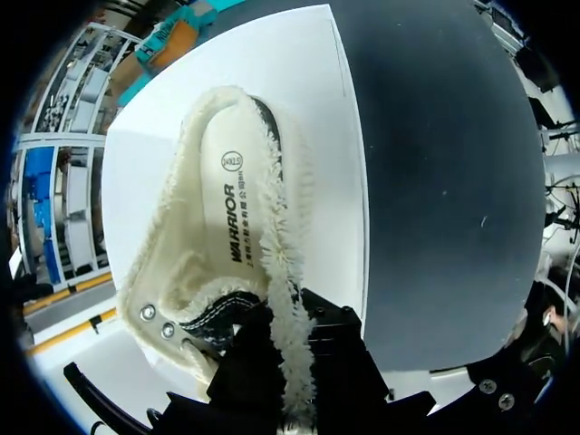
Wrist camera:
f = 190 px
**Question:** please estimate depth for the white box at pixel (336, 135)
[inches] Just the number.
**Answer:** 7.9

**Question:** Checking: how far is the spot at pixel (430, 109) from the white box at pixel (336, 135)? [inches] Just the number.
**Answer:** 5.3

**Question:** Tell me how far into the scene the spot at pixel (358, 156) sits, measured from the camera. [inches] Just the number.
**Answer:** 7.8

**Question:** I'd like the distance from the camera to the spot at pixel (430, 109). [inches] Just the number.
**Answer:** 6.4

